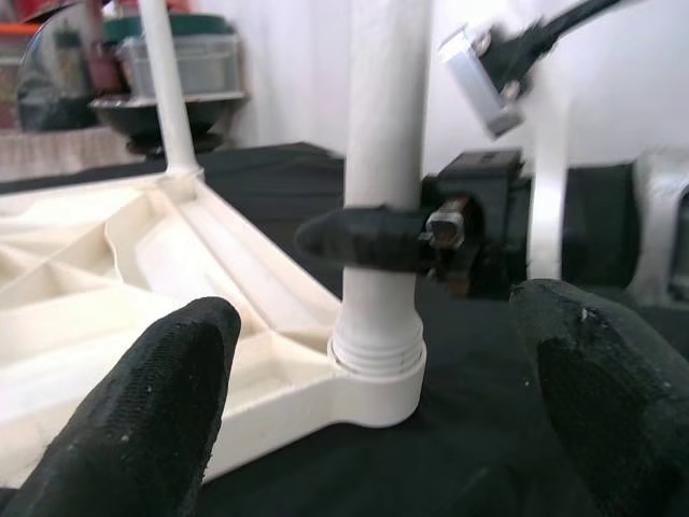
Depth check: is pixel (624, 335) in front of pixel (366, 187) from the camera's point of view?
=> yes
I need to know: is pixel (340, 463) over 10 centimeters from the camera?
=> yes
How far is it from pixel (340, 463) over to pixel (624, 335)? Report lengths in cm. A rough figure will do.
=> roughly 17 centimeters
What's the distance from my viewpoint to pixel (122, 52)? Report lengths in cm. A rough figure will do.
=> roughly 93 centimeters
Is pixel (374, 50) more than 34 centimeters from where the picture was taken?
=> no
